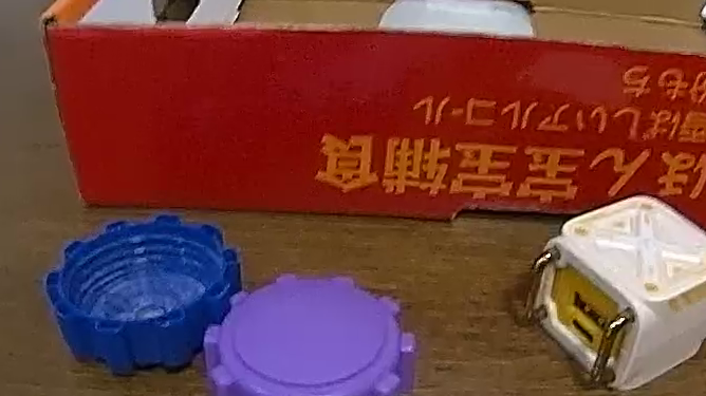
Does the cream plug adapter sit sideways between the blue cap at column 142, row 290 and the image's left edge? No
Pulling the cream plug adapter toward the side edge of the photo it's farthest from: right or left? Left
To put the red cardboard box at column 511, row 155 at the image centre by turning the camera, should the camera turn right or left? Right
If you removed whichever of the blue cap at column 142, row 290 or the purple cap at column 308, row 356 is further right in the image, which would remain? The blue cap
